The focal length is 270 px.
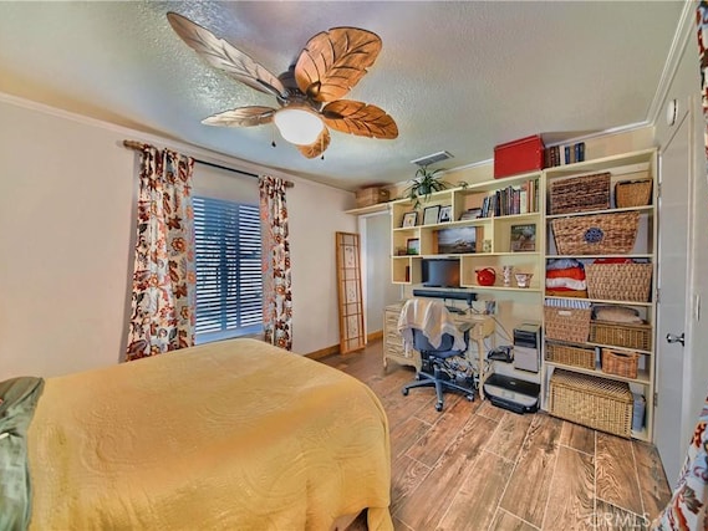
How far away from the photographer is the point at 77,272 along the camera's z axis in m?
2.22

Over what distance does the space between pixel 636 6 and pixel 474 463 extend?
255cm

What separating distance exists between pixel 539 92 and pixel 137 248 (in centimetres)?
327

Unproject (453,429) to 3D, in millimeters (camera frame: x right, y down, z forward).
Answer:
(798, 1299, 2088)

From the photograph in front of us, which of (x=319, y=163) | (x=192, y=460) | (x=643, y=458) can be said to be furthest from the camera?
(x=319, y=163)

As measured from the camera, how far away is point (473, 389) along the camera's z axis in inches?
104

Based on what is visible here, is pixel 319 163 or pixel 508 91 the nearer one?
pixel 508 91

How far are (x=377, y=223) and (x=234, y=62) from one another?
3647mm

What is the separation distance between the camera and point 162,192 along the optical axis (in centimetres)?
248

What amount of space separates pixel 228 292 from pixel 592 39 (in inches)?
137

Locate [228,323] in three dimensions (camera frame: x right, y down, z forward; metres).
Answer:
(-1.39, 0.66, 3.09)

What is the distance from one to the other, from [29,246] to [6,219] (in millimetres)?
207

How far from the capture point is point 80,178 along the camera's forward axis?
222 cm

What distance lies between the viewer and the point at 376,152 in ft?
8.90

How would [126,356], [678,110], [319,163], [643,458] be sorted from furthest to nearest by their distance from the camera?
[319,163]
[126,356]
[643,458]
[678,110]

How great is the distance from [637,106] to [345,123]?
2107 mm

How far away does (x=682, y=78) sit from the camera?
1.33 meters

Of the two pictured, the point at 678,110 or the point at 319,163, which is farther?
the point at 319,163

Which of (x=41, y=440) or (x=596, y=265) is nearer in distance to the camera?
(x=41, y=440)

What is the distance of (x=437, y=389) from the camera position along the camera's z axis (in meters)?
2.51

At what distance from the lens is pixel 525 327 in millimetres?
2456

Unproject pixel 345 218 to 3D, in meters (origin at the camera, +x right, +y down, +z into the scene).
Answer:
(-0.11, -0.73, 4.17)

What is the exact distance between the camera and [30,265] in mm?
2054
